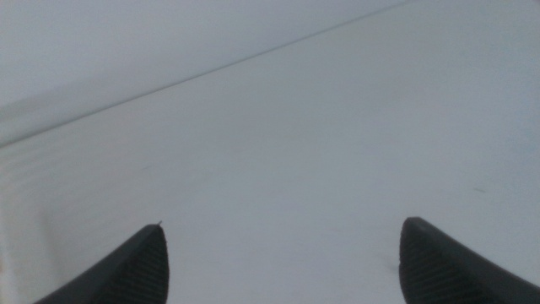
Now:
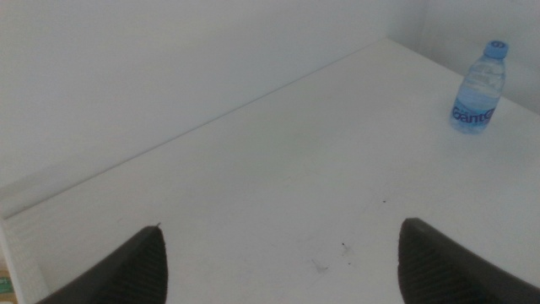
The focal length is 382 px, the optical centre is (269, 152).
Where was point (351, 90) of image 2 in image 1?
[443, 46]
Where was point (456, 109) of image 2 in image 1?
out of view
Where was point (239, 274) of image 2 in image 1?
[299, 271]
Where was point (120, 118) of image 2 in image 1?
[159, 47]
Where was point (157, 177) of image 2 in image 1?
[198, 128]
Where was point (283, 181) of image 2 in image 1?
[355, 154]
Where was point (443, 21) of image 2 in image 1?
out of view
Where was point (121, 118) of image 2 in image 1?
[161, 47]
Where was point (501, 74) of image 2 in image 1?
out of view
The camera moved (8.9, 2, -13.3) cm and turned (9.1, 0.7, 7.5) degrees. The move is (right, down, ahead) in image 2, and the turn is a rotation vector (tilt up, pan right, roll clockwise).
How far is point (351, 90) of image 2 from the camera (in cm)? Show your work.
Same point in image 1: (443, 46)
Lens distortion: small
Without the rotation = (443, 46) rotated by (-9.1, -0.7, -7.5) degrees = (421, 89)
Shift in x = 421 - 351 = 70 px
Pixels from centre = 421 - 269 = 152 px
Depth = (focal length * move right - pixels from centre * move ahead) / shift = (382 * 8.9 - 152 * (-13.3)) / 70 = (3399.8 - (-2021.6)) / 70 = 5421.4 / 70 = 77.4 cm
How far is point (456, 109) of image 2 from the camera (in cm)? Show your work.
Same point in image 1: out of view, so can't triangulate
Depth ≈ 65.3 cm
